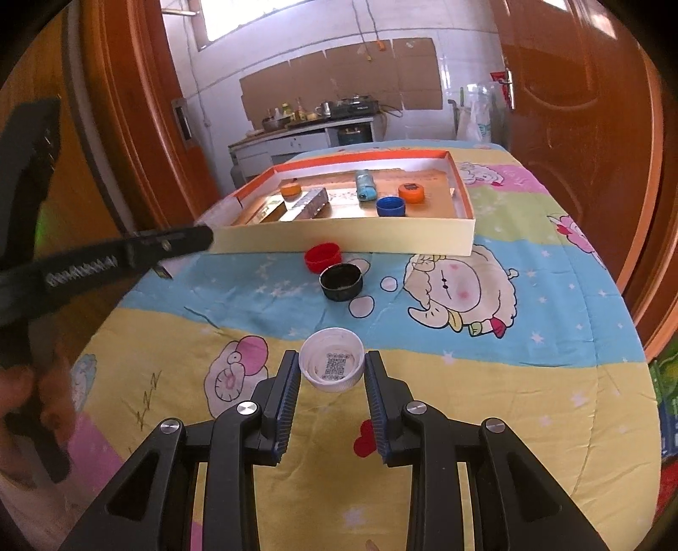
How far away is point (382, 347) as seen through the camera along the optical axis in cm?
14.7

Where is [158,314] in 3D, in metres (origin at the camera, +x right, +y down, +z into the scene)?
(-0.174, 0.024, 0.216)

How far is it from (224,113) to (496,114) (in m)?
2.51

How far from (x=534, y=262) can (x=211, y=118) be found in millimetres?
3080

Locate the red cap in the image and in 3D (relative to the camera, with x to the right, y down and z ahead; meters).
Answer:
(323, 257), at (-0.009, -0.028, 0.222)

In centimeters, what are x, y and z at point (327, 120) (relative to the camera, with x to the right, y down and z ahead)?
(-5.0, -120.5, 157.5)

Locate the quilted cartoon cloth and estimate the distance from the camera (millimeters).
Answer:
[530, 360], 115 millimeters

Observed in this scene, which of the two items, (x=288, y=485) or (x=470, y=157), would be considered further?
(x=470, y=157)

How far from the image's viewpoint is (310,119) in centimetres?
180.1

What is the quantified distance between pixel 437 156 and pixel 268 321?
333mm

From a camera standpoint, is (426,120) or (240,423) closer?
(240,423)

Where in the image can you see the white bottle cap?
(332,365)

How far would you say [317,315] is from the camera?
0.579 ft

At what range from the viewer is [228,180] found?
104.38 inches

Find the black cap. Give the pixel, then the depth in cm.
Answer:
[341, 281], 18.8 cm

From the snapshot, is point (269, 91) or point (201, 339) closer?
point (201, 339)

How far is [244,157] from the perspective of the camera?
1.89m

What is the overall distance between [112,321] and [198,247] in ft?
0.69

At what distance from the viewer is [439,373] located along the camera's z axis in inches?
4.99

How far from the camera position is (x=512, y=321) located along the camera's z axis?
13.8 centimetres

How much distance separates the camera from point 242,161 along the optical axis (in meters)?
1.93
